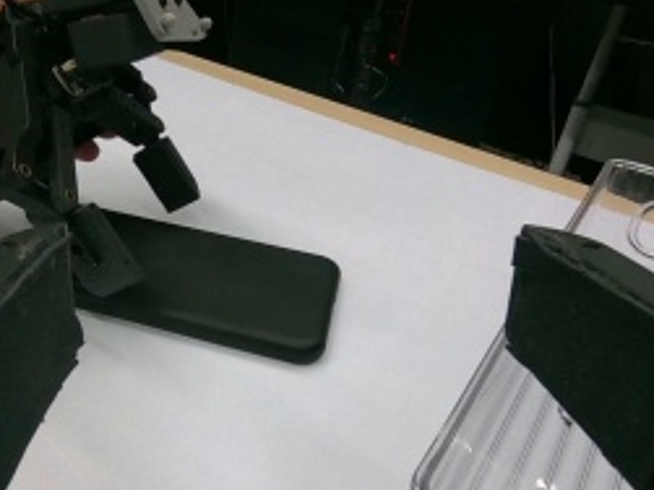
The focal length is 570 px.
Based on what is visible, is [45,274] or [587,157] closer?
[45,274]

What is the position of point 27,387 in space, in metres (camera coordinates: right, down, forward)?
(-0.041, 0.019, 0.072)

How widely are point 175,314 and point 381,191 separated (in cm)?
20.6

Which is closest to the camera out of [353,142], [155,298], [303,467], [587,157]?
[303,467]

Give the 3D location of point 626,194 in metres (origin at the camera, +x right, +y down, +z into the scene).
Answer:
(0.151, -0.026, 0.312)

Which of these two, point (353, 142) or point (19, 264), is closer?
point (19, 264)

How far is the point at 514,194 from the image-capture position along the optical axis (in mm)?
439

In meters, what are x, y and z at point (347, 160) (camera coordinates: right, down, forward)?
(0.015, -0.067, 0.449)

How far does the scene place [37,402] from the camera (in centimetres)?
7.6

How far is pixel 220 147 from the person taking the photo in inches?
17.16

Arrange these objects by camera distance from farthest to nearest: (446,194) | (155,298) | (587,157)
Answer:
1. (587,157)
2. (446,194)
3. (155,298)

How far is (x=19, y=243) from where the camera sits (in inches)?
3.12

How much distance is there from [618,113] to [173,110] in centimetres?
147.6

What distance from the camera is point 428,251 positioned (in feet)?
1.156

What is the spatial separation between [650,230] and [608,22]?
4.510 feet

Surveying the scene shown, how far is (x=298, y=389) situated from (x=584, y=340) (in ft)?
0.539

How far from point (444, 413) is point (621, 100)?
1.830m

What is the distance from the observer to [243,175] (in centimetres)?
39.9

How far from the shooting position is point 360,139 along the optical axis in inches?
19.32

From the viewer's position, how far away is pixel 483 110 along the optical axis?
175.7 cm

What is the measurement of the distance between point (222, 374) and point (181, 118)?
0.295 metres

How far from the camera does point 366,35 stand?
2.017m

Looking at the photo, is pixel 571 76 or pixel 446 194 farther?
pixel 571 76
